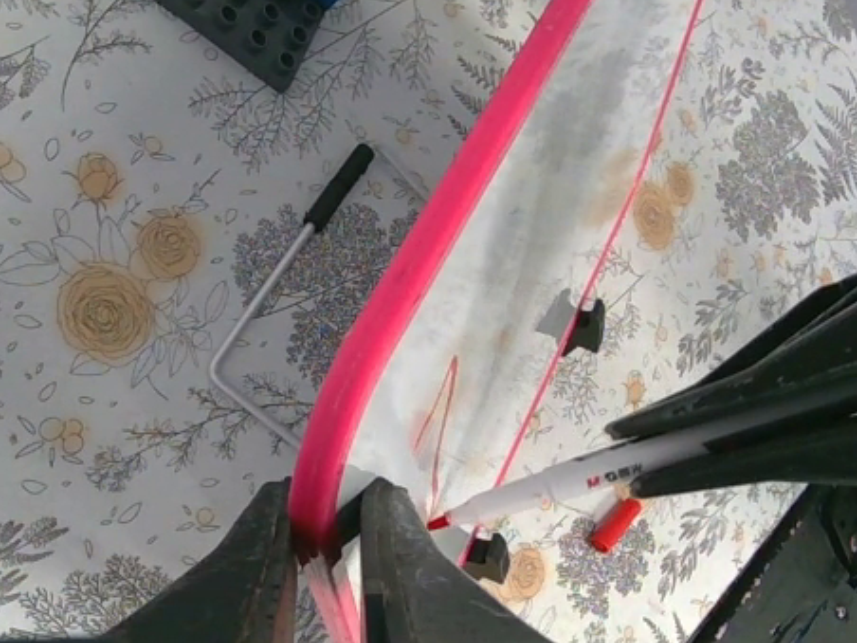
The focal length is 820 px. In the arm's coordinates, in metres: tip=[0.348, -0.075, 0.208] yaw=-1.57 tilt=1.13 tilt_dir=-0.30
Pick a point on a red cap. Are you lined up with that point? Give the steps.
Red cap: at (603, 539)
Where the gripper would land if lowered vertically: (77, 522)
Offset right in the image ≈ 0.293 m
Offset up in the image ≈ -0.007 m
Image right, in the arm's axes = (cos(yaw), sin(yaw)) = (cos(-1.57), sin(-1.57)) = (0.001, -1.000)
Image up, in the arm's axes = (-sin(yaw), cos(yaw)) = (1.000, 0.001)
Move = offset right * image right + offset up * image up = 0.293 * (0.001, -1.000) + (-0.007) * (1.000, 0.001) = (-0.007, -0.293) m
New position = tip + move = (0.348, -0.075) + (-0.007, -0.293) = (0.341, -0.368) m
Distance to move = sqrt((-0.007)^2 + (-0.293)^2) = 0.293 m
Lined up (within 0.02 m)? 0.293 >= 0.02, so no
